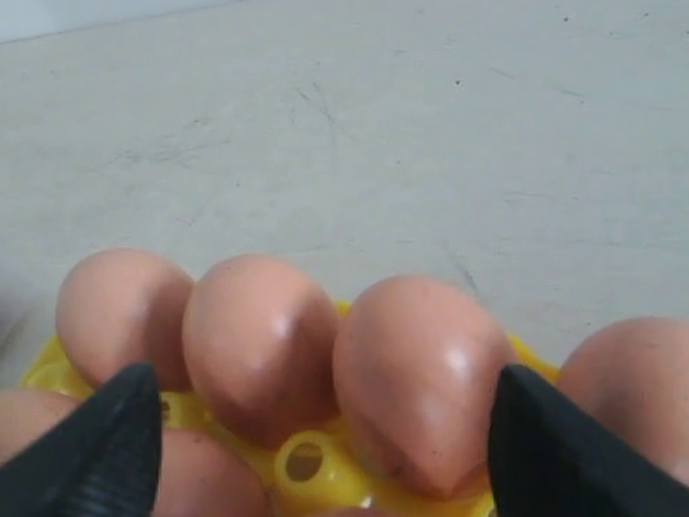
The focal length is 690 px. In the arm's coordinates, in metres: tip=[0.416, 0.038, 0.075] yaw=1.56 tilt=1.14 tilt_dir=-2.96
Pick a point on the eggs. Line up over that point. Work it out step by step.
Eggs: pixel (418, 384)
Spot straight below the gripper: (402, 503)
Error right in the picture ≈ 0.011 m
Error up in the picture ≈ 0.016 m
Picture right, in the arm's axes = (cos(yaw), sin(yaw)) = (cos(1.56), sin(1.56)) = (0.011, 1.000)
Picture up, in the arm's axes = (-sin(yaw), cos(yaw)) = (-1.000, 0.011)
Move = error right * picture right + error up * picture up = 0.011 * (0.011, 1.000) + 0.016 * (-1.000, 0.011) = (-0.016, 0.011) m
Goal = tip + move = (0.416, 0.038) + (-0.016, 0.011) = (0.400, 0.049) m
Distance to move = sqrt((-0.016)^2 + 0.011^2) = 0.019 m
Lined up to begin with (within 0.02 m)? 0.019 < 0.02, so yes
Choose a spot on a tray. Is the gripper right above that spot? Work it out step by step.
Tray: pixel (306, 460)
Spot straight below the gripper: (402, 503)
Error right in the picture ≈ -0.023 m
Error up in the picture ≈ 0.014 m
Picture right, in the arm's axes = (cos(yaw), sin(yaw)) = (cos(1.56), sin(1.56)) = (0.011, 1.000)
Picture up, in the arm's axes = (-sin(yaw), cos(yaw)) = (-1.000, 0.011)
Move = error right * picture right + error up * picture up = -0.023 * (0.011, 1.000) + 0.014 * (-1.000, 0.011) = (-0.014, -0.023) m
Goal = tip + move = (0.416, 0.038) + (-0.014, -0.023) = (0.402, 0.015) m
Distance to move = sqrt((-0.014)^2 + (-0.023)^2) = 0.027 m
Lined up (within 0.02 m)? 0.027 >= 0.02, so no
